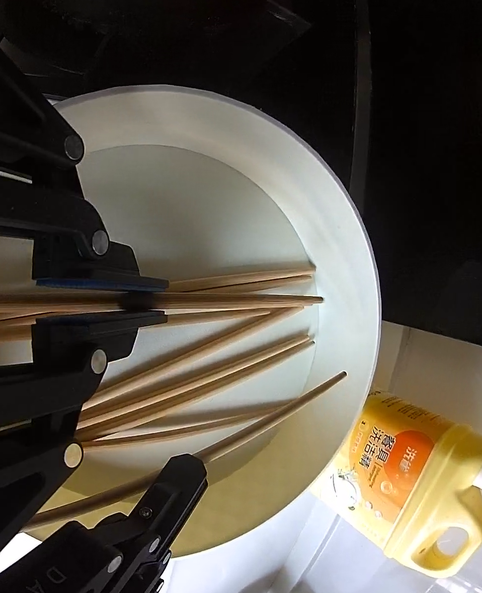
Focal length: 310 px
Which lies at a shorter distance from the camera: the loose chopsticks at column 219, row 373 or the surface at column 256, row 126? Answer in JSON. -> {"answer": "surface at column 256, row 126"}
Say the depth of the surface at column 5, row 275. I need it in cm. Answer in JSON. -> {"answer_cm": 13.5}
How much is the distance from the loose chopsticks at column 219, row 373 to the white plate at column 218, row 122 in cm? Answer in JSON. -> {"answer_cm": 15.7}
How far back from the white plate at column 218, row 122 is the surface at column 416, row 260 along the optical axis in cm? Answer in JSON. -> {"answer_cm": 7.7}
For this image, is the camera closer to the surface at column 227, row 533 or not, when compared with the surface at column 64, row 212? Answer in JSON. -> {"answer": false}
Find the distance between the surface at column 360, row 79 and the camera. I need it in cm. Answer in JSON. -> {"answer_cm": 26.8}
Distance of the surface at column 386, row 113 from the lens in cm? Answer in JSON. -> {"answer_cm": 24.9}
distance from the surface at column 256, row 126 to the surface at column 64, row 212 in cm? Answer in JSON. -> {"answer_cm": 11.6}
